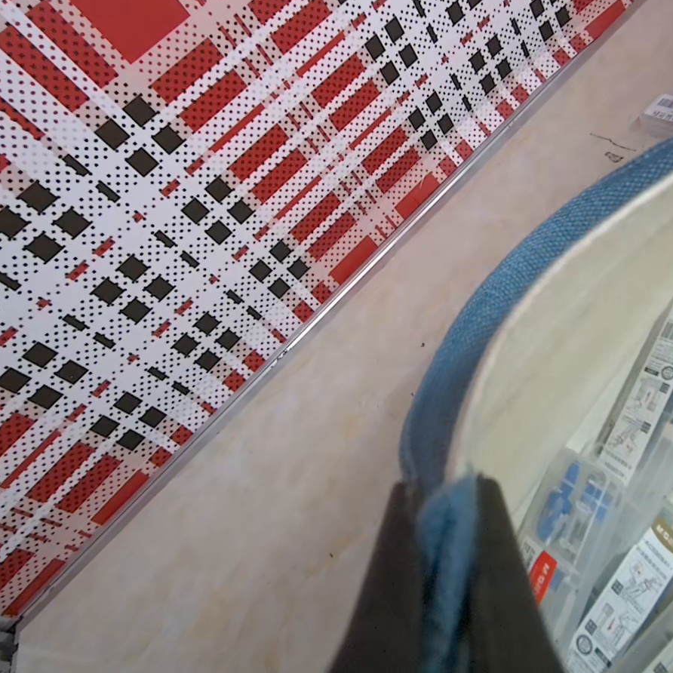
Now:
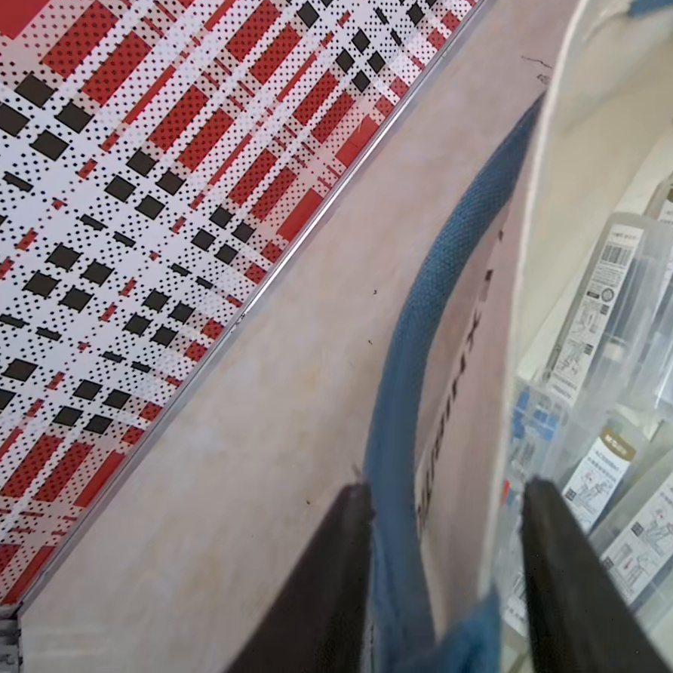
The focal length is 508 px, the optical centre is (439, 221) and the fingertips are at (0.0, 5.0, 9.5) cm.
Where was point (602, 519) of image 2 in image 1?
[653, 619]
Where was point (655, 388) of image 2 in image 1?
out of view
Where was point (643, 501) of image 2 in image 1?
out of view
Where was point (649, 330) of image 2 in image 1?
out of view
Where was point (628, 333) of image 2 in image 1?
out of view
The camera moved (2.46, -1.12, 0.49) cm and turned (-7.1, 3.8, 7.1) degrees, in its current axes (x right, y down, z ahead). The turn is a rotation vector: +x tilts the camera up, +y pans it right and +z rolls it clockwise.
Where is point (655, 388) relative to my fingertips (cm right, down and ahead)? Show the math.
Same point in image 1: out of view, so can't triangulate
Depth ≈ 27.4 cm
Right of the camera ≈ 11.6 cm
Down from the camera ≈ 8.4 cm
Offset = (right, down, depth) - fingertips = (11.6, 8.4, 27.4) - (0.0, 5.0, 9.5) = (11.6, 3.4, 17.9) cm
Would closing now pinch that exact spot? no
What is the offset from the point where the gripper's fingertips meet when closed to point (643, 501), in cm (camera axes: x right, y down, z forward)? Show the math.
Same point in image 1: out of view, so can't triangulate
Depth ≈ 26.8 cm
Right of the camera ≈ 10.7 cm
Down from the camera ≈ 13.9 cm
Offset = (right, down, depth) - fingertips = (10.7, 13.9, 26.8) - (0.0, 5.0, 9.5) = (10.7, 8.9, 17.3) cm
Would closing now pinch that exact spot? no
